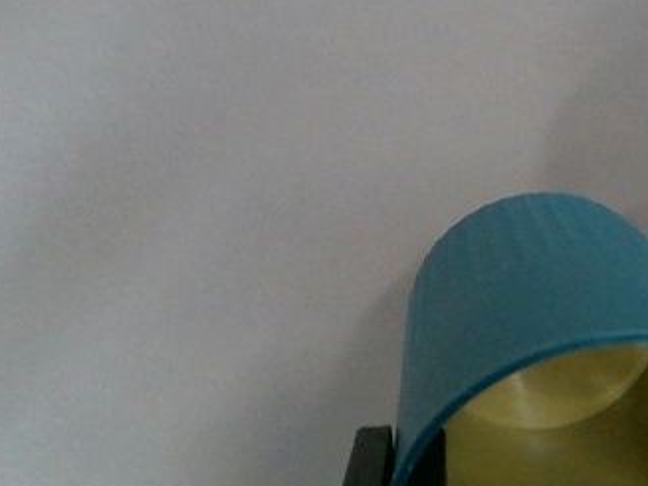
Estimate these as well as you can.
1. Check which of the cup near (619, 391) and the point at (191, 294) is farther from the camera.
The point at (191, 294)
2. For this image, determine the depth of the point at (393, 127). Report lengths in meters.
0.30 meters
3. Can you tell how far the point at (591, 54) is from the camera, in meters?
0.28 meters
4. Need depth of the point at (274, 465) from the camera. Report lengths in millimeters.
362 millimeters
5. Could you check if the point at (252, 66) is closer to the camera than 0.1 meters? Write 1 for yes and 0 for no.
0
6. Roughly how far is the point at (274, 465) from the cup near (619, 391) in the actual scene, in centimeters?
19 centimeters
